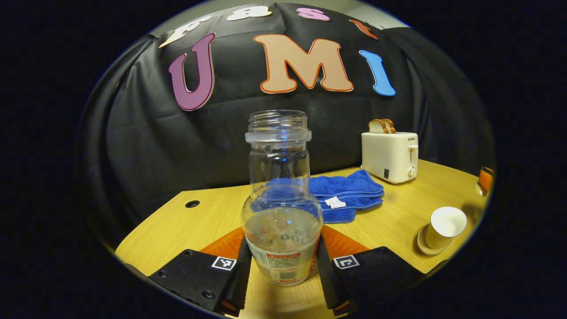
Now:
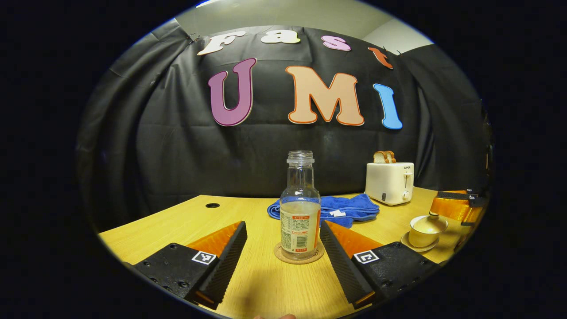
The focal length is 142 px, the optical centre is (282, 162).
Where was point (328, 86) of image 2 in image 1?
[306, 51]
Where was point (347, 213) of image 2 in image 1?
[348, 201]
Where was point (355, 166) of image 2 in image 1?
[348, 136]
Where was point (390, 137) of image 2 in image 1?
[383, 103]
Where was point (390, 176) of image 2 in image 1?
[392, 149]
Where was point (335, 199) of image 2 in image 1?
[330, 180]
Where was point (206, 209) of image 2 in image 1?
[186, 210]
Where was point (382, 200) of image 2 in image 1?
[385, 177]
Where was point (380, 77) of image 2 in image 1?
[365, 45]
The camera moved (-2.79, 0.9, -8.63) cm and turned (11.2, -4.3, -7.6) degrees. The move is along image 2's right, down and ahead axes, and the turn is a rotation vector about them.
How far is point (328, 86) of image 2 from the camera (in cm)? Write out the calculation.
Match in image 1: (306, 51)
Lens distortion: too large to triangulate
Estimated depth ≈ 48.6 cm
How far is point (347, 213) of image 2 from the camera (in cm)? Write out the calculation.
Match in image 1: (348, 201)
Lens distortion: too large to triangulate
Estimated depth ≈ 31.9 cm
